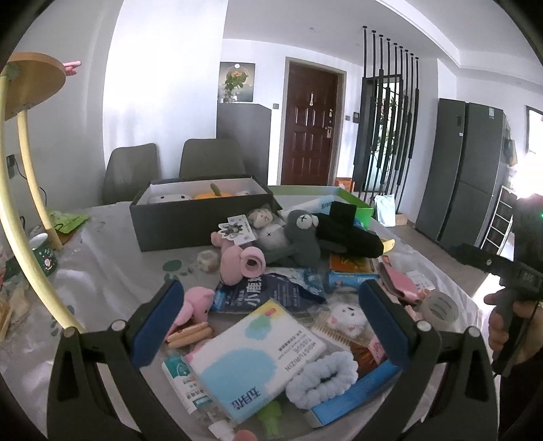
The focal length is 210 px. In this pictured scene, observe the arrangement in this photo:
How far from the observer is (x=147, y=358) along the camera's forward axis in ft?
0.214

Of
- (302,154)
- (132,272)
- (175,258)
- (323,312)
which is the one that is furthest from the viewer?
(302,154)

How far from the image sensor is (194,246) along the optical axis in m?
0.450

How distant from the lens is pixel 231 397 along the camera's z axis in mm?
142

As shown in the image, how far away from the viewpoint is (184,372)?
0.171 meters

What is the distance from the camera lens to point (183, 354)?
0.203 metres

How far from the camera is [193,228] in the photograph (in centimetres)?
43.0

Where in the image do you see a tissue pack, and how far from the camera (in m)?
[258,360], 0.181 m

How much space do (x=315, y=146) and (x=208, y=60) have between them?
96.04 inches

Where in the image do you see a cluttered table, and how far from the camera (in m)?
[101,265], 0.340 m

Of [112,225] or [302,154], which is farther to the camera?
[302,154]

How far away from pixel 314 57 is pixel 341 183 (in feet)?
6.983

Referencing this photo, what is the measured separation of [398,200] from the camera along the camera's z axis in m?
2.452

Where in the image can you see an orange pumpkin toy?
[213,193]

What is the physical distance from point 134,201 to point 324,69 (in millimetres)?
3345

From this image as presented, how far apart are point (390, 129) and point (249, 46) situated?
217.6 centimetres

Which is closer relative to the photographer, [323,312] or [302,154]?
[323,312]

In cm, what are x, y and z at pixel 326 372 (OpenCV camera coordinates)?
(5.5, 15.0, 16.2)

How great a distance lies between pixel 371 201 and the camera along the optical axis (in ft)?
7.755

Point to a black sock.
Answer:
(349, 234)

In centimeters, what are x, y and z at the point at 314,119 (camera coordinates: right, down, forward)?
(68.0, -163.3, 298.8)
